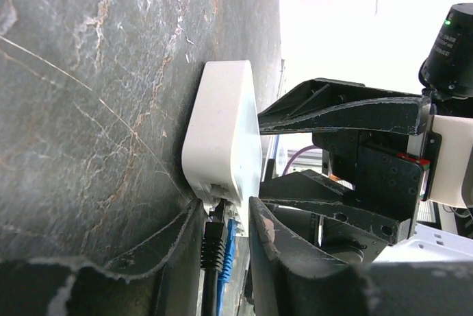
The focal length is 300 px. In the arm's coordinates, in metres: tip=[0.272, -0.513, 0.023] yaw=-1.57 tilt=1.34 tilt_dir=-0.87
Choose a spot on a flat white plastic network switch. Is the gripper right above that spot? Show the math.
Flat white plastic network switch: at (220, 136)
Spot straight below the gripper: (224, 202)
Error right in the picture ≈ -0.012 m
Error up in the picture ≈ 0.035 m
Picture right, in the arm's axes = (cos(yaw), sin(yaw)) = (cos(-1.57), sin(-1.57)) = (0.001, -1.000)
Picture up, in the arm's axes = (-sin(yaw), cos(yaw)) = (1.000, 0.001)
Move = error right × picture right + error up × picture up = -0.012 × (0.001, -1.000) + 0.035 × (1.000, 0.001) = (0.035, 0.012) m
Goal = tip + move = (0.272, -0.513) + (0.035, 0.012) = (0.307, -0.501) m
Distance to move = √(0.035² + 0.012²) = 0.037 m
Lined up (within 0.02 m)? 0.037 ≥ 0.02, so no
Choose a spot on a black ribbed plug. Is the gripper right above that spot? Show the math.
Black ribbed plug: at (212, 240)
Spot straight below the gripper: (224, 202)
Error right in the picture ≈ -0.013 m
Error up in the picture ≈ -0.015 m
Picture right, in the arm's axes = (cos(yaw), sin(yaw)) = (cos(-1.57), sin(-1.57)) = (0.001, -1.000)
Picture up, in the arm's axes = (-sin(yaw), cos(yaw)) = (1.000, 0.001)
Move = error right × picture right + error up × picture up = -0.013 × (0.001, -1.000) + (-0.015) × (1.000, 0.001) = (-0.015, 0.013) m
Goal = tip + move = (0.272, -0.513) + (-0.015, 0.013) = (0.257, -0.500) m
Distance to move = √((-0.015)² + 0.013²) = 0.01985 m
Lined up (within 0.02 m)? 0.01985 < 0.02, so yes
